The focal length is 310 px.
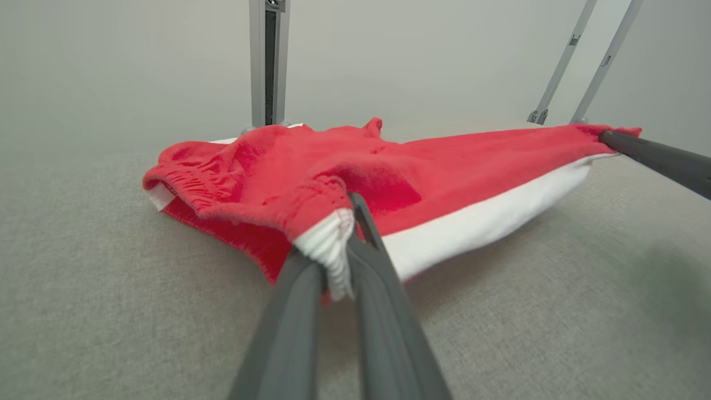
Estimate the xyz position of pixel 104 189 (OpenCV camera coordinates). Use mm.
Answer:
(-202, -9, 234)

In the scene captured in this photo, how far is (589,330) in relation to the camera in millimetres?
189

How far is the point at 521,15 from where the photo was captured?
82.7 cm

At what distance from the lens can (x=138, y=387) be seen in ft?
0.404

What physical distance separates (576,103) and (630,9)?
0.299 m

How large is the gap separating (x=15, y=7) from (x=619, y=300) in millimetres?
774

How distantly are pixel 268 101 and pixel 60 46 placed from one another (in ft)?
1.159

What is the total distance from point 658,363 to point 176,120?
2.303 feet

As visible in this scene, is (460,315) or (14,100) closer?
(460,315)

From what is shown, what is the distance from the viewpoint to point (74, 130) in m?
0.496

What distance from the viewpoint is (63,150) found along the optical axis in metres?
0.500

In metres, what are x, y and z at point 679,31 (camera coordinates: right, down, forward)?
(0.899, -0.469, 0.817)

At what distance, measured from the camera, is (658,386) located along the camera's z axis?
166mm

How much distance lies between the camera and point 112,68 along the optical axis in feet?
1.578

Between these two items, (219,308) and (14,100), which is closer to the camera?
(219,308)

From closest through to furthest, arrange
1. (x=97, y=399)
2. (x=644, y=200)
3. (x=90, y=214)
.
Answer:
(x=97, y=399), (x=90, y=214), (x=644, y=200)

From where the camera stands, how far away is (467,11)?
0.747 m

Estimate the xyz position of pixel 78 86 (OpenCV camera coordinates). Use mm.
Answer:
(-453, -186, 470)

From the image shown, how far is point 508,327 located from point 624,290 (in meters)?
0.120

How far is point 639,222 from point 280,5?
639 mm

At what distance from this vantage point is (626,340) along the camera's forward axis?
0.615 ft

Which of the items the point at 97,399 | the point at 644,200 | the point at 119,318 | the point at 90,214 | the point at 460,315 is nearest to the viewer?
the point at 97,399

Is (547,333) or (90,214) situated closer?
(547,333)
